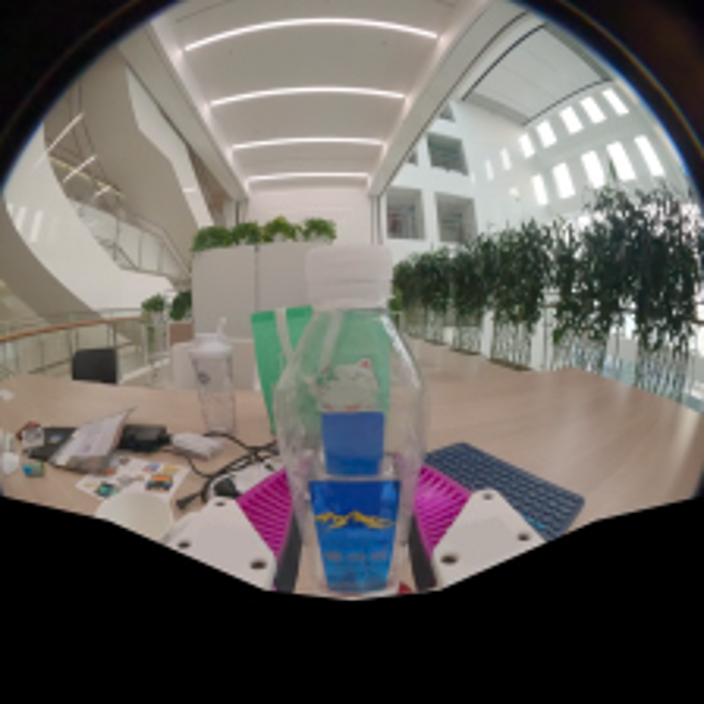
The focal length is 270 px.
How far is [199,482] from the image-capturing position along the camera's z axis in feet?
1.113

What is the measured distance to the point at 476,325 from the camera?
322.5 cm

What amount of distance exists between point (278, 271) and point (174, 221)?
14.718 feet

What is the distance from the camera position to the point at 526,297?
2331 millimetres

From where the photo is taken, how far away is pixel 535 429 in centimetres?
48.4

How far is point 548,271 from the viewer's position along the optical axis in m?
2.047

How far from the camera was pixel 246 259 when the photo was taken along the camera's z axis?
105.40 inches

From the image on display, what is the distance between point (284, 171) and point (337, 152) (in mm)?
1860

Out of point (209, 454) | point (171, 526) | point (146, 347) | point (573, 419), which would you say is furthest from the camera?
point (146, 347)

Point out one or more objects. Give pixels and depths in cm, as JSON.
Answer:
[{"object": "white cup", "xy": [215, 375], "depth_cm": 49.4}, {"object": "pale desk", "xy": [504, 416], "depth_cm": 57.9}, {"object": "flat purple ribbed mat", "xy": [504, 485], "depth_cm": 30.8}]

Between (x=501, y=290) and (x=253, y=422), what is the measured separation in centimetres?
290.1

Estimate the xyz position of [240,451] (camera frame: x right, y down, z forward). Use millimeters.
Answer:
(-210, 186, 454)

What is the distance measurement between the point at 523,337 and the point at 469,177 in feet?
16.926

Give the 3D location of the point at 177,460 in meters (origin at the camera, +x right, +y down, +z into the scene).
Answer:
(-0.318, 0.198, 0.389)

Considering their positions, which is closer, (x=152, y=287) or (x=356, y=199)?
(x=152, y=287)

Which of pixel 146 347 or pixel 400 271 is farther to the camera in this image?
pixel 400 271

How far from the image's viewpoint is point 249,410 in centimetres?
67.3

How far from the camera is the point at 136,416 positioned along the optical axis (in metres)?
0.549
